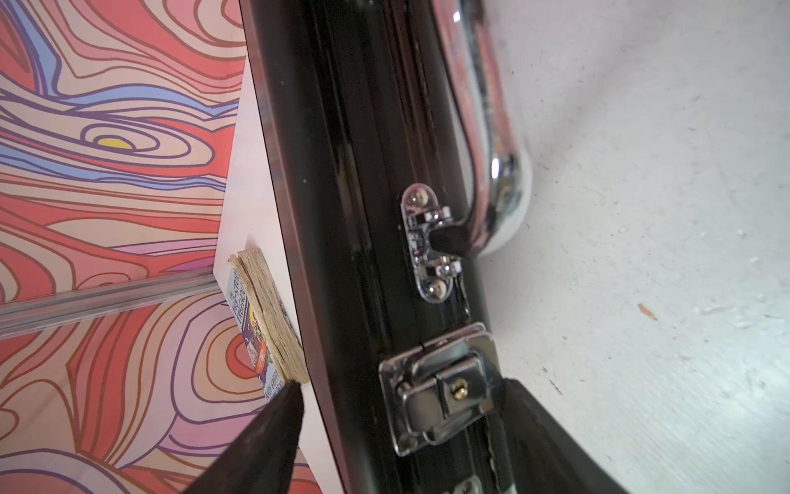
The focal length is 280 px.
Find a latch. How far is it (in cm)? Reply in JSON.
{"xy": [440, 381], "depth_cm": 8.0}
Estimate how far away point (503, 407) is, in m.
0.09
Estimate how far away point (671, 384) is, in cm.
14.2
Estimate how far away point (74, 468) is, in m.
0.34
